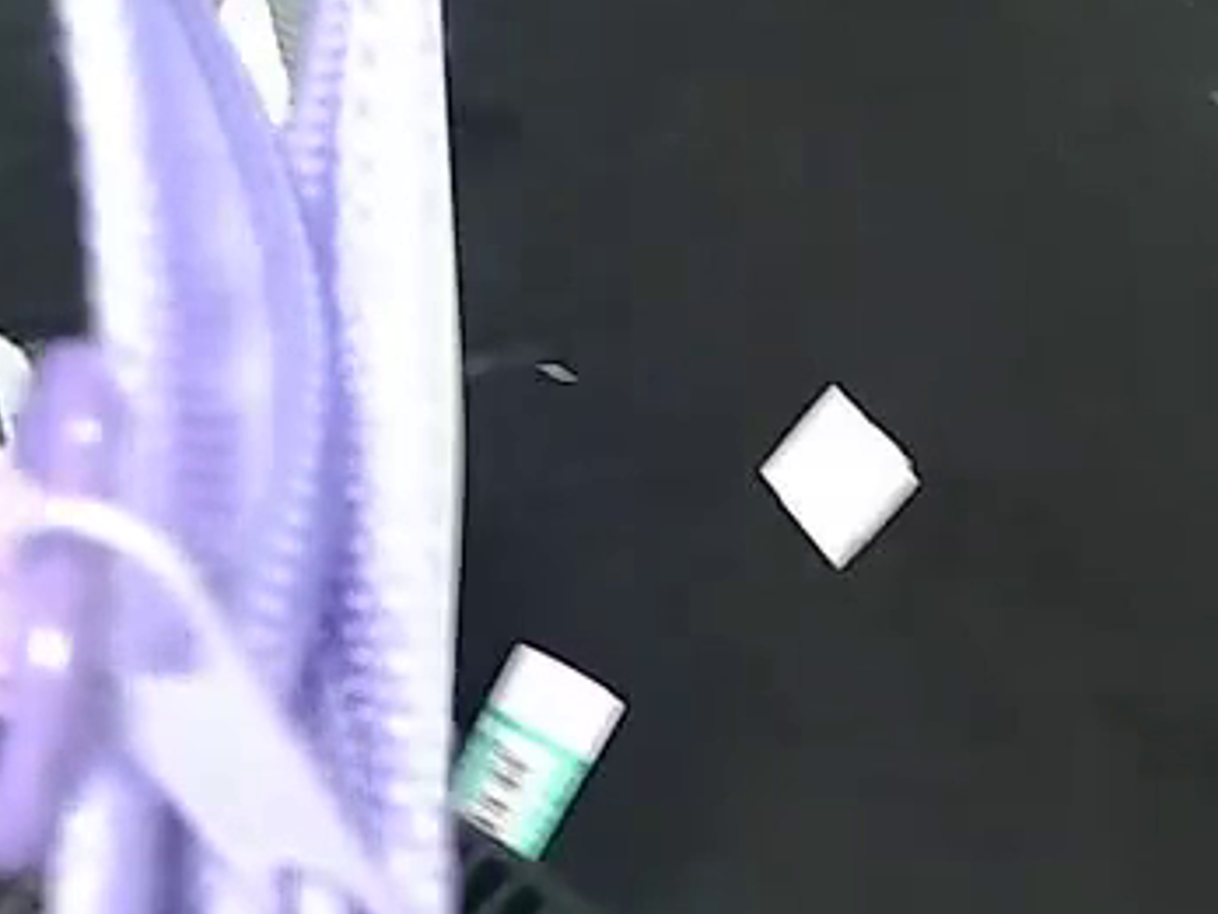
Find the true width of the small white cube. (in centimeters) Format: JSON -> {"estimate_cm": 2.7}
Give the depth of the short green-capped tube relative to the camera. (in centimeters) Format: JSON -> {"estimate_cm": 28.9}
